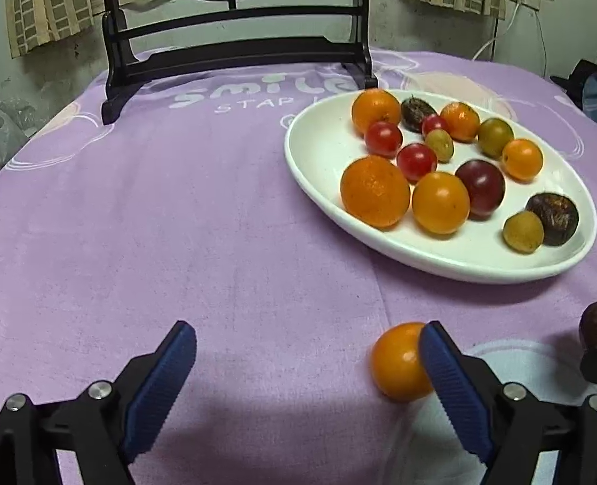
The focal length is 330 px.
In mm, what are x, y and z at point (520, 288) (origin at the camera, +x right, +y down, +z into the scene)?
(138, 30, 169)

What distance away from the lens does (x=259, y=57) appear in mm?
381

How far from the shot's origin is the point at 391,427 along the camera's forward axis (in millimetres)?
123

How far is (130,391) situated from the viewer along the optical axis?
0.071 metres

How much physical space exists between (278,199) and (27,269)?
193 mm

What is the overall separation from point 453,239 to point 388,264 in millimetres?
48

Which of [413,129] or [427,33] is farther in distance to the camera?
[427,33]

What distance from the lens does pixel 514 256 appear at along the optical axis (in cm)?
17.7

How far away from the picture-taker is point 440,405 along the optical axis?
127mm

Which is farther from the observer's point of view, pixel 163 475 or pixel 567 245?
pixel 567 245

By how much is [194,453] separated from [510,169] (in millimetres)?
297

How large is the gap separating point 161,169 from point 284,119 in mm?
125

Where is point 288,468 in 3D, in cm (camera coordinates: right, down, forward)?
(-0.5, 9.3, 11.2)

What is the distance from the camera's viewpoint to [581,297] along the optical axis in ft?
0.522

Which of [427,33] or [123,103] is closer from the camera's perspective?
[123,103]

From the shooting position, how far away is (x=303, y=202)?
221 mm

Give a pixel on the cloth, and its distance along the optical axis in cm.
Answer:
(264, 92), 35.2 cm

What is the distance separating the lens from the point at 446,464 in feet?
0.351
